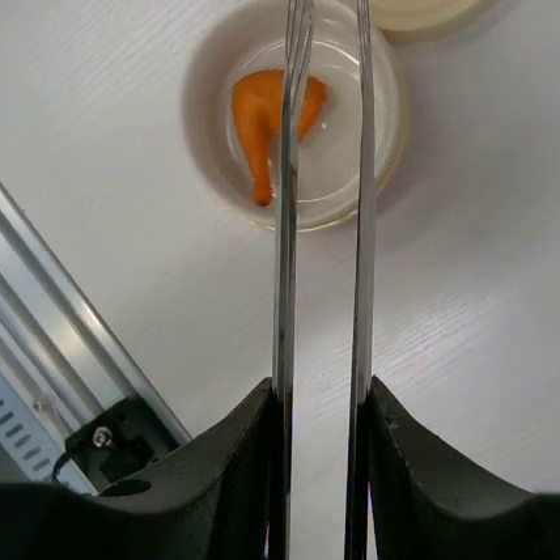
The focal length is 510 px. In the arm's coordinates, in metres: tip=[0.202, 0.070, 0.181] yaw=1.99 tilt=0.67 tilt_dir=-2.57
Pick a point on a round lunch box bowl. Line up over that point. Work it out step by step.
Round lunch box bowl: at (244, 45)
Spot straight below the gripper: (356, 293)
Gap right in the image ~ -0.056 m
Gap up in the image ~ 0.132 m
Image right, in the arm's axes = (cos(yaw), sin(yaw)) = (cos(1.99), sin(1.99)) = (-0.407, 0.913)
Image up, in the arm's axes = (-sin(yaw), cos(yaw)) = (-0.913, -0.407)
Move = gap right * image right + gap up * image up = -0.056 * (-0.407, 0.913) + 0.132 * (-0.913, -0.407) = (-0.098, -0.105) m
Goal = tip + move = (0.202, 0.070) + (-0.098, -0.105) = (0.104, -0.035) m
Distance to move = sqrt((-0.098)**2 + (-0.105)**2) = 0.144 m
Lined up before the move (within 0.02 m)? 0.144 >= 0.02, so no
